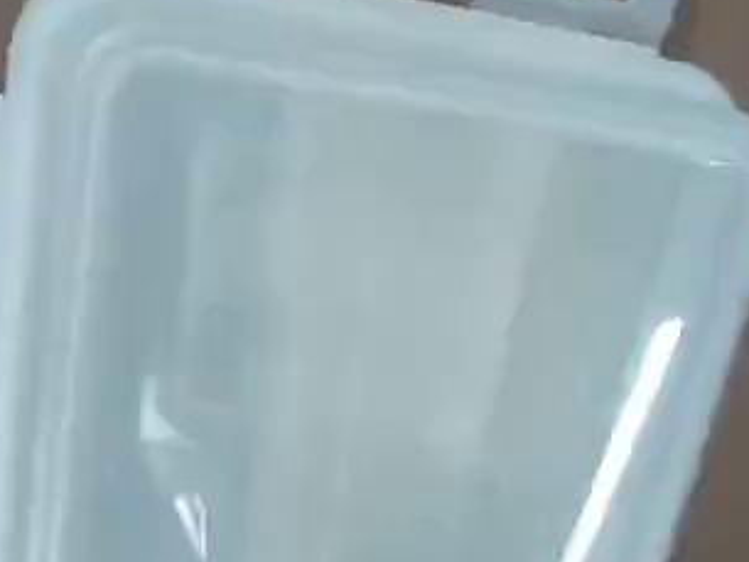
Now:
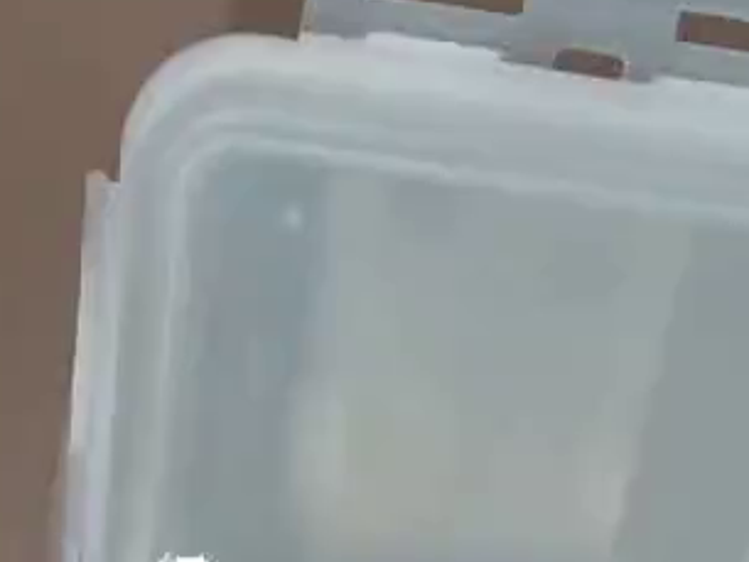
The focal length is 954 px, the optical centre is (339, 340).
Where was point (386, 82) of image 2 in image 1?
[262, 4]
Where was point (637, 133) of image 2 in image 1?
[471, 55]
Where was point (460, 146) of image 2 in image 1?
[321, 59]
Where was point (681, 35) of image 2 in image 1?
out of view
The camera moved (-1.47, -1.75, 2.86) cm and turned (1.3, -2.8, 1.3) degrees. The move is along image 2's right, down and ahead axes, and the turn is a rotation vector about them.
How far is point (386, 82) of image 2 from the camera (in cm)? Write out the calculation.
Same point in image 1: (262, 4)
Lens distortion: small
Corrected for the turn = (262, 4) rotated by (-1.3, 2.8, -1.3) degrees = (302, 30)
Parallax in x = 302 − 386 = -84 px
Pixels from centre = 302 − 339 = -37 px
Depth = (focal length × move right − pixels from centre × move ahead) ÷ parallax = (954 × (-1.47) − (-37) × 2.86) ÷ (-84) = (-1402.38 − (-105.82)) ÷ (-84) = -1296.56 ÷ (-84) = 15.4 cm
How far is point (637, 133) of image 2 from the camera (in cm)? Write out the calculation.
Same point in image 1: (471, 55)
Lens distortion: small
Corrected for the turn = (471, 55) rotated by (-1.3, 2.8, -1.3) degrees = (512, 73)
Parallax in x = 512 − 637 = -125 px
Pixels from centre = 512 − 339 = 173 px
Depth = (focal length × move right − pixels from centre × move ahead) ÷ parallax = (954 × (-1.47) − 173 × 2.86) ÷ (-125) = (-1402.38 − 494.78) ÷ (-125) = -1897.16 ÷ (-125) = 15.2 cm
